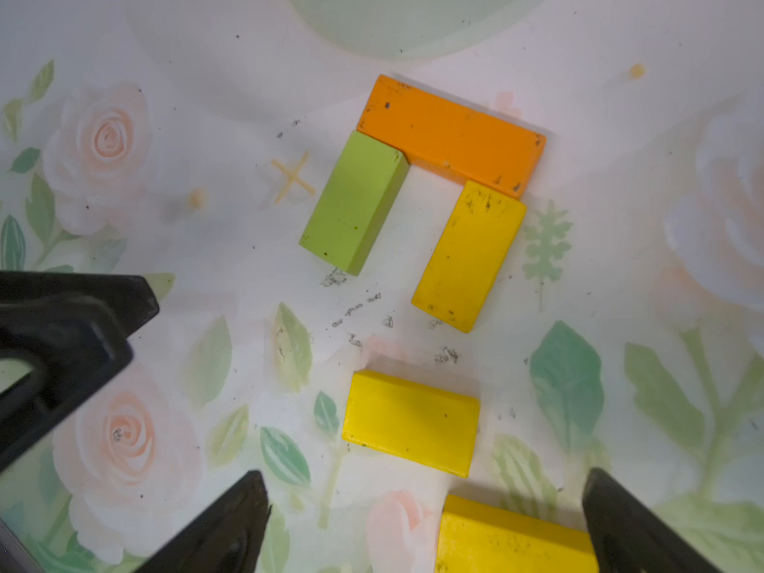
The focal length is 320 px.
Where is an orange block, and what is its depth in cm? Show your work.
Position in the image: (453, 140)
Endpoints: (365, 108), (532, 170)
Span in pixels = sqrt((532 - 365)**2 + (170 - 108)**2) = 178 px
True span ~ 8.4 cm
Distance from the camera = focal length * true span / span in pixels = 320 * 8.4 / 178 = 15.1 cm
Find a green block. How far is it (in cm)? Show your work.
Position in the image: (369, 172)
Endpoints: (327, 261), (383, 143)
Span in pixels = sqrt((383 - 327)**2 + (261 - 143)**2) = 131 px
True span ~ 5.8 cm
Distance from the camera = focal length * true span / span in pixels = 320 * 5.8 / 131 = 14.2 cm
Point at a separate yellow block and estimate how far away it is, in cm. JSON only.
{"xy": [491, 539], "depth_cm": 13.5}
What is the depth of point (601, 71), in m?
0.15
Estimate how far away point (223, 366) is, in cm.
18.0
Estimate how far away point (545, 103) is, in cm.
15.4
